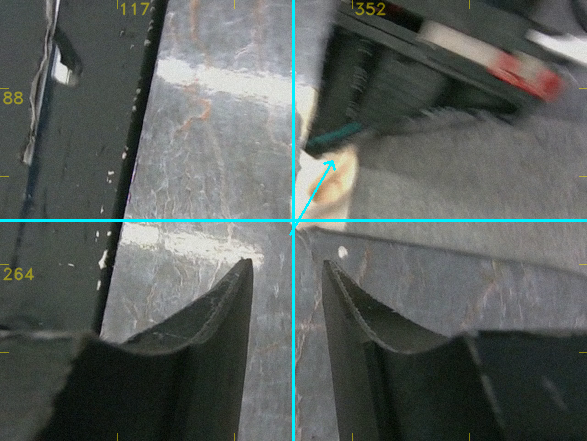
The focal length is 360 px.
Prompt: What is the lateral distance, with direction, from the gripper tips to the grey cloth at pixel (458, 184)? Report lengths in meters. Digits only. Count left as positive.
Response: -0.114

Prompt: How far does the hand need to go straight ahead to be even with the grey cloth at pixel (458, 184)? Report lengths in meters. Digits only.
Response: 0.091

